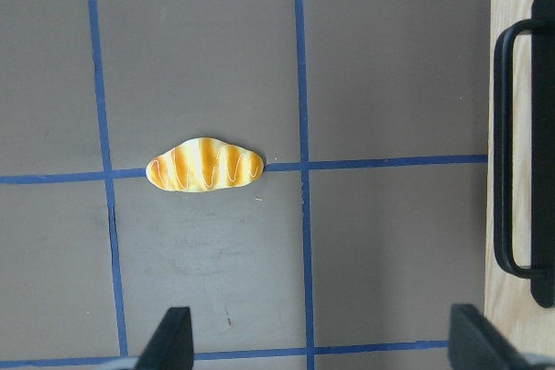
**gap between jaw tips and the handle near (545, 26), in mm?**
263mm

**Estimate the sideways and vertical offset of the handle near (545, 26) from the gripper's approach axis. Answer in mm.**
157mm to the right, 133mm up

